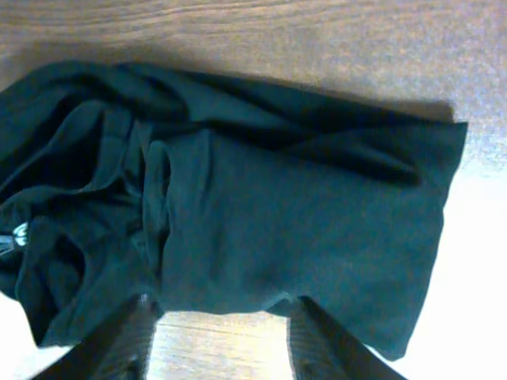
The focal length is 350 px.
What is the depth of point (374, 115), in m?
0.227
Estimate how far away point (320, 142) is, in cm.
22.3
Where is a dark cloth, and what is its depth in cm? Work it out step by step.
Location: (220, 194)
Edges: (207, 312), (216, 76)
Size in the image = sqrt((216 - 207)**2 + (312 - 76)**2) = 236 px
Physical size ~ 17.4 cm
Distance = focal length * physical size / size in the image = 350 * 17.4 / 236 = 25.8 cm
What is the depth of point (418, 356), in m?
0.266
